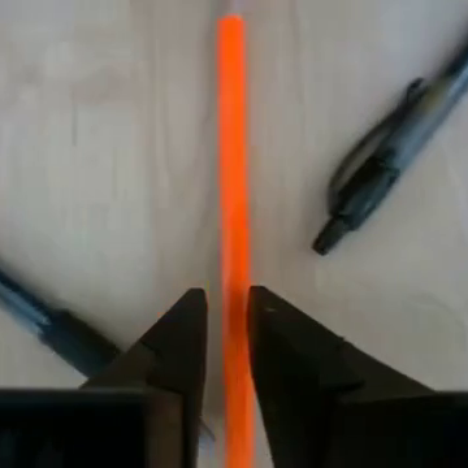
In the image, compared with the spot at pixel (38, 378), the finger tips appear higher.
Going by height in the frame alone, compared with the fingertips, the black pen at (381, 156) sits higher.
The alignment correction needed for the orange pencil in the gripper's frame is 0.004 meters right and 0.072 meters up.
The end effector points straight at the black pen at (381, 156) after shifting 0.044 meters right and 0.038 meters up.
